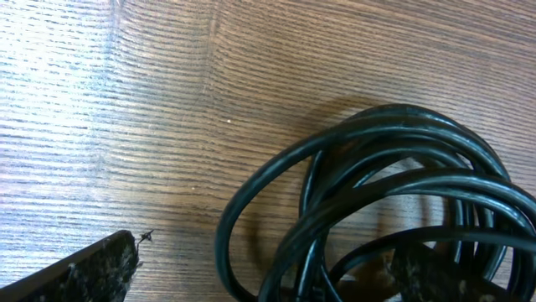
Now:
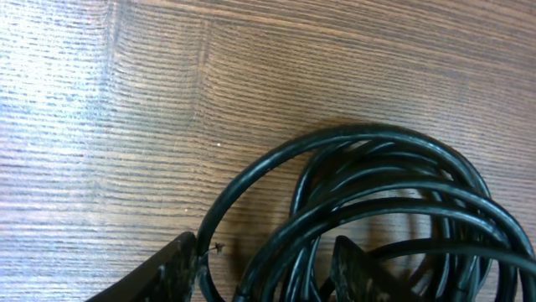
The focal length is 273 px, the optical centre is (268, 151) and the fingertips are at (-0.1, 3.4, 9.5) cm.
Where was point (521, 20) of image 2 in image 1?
out of view
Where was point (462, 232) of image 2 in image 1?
[479, 219]
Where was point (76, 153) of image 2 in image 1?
[80, 126]
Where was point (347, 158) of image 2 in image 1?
[363, 139]
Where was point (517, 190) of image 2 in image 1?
[534, 178]
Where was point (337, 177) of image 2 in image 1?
[349, 159]
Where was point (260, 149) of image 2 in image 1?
[272, 127]
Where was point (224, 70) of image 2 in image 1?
[236, 42]
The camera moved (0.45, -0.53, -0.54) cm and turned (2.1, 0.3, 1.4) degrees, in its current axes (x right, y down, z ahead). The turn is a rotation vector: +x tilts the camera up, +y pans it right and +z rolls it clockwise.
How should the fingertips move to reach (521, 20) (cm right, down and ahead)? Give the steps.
In image 1: out of view, so can't triangulate
Depth by eye ~ 14.6 cm
Right of the camera ~ 13.7 cm
Down from the camera ~ -7.1 cm
Offset = (right, down, depth) - fingertips = (13.7, -7.1, 14.6) - (-0.1, 3.4, 9.5) = (13.8, -10.5, 5.1) cm
Would closing now pinch that exact spot? no
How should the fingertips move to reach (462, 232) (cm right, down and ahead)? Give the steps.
In image 1: (479, 219)
Lens distortion: small
Without the rotation = (479, 219) rotated by (-2.1, -0.3, -1.4) degrees = (480, 224)
Disparity in x = 480 - 462 = 18 px
Pixels from centre = 480 - 268 = 212 px
Depth = (focal length * move right - pixels from centre * move ahead) / disparity = (273 * 0.45 - 212 * (-0.54)) / 18 = (122.85 - (-114.48)) / 18 = 237.33 / 18 = 13.2 cm
Right of the camera ~ 9.6 cm
Down from the camera ~ 4.0 cm
Offset = (right, down, depth) - fingertips = (9.6, 4.0, 13.2) - (-0.1, 3.4, 9.5) = (9.7, 0.6, 3.7) cm
Would closing now pinch that exact spot? no
